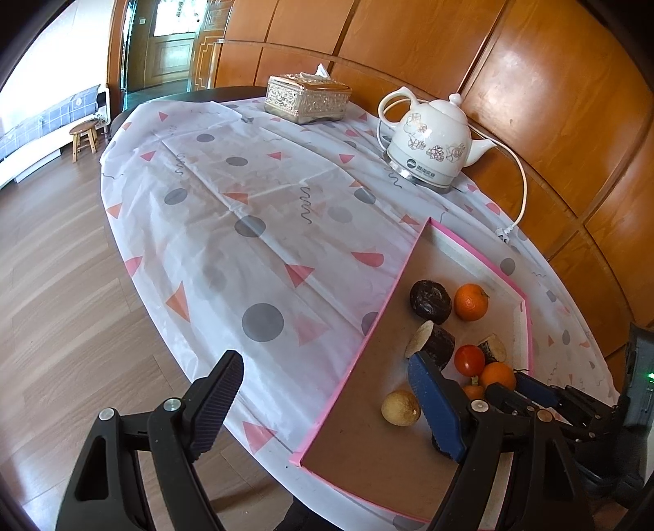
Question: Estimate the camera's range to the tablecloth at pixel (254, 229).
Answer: 23.6 cm.

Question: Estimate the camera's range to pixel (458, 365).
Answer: 19.6 cm.

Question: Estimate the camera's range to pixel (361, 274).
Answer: 24.1 cm.

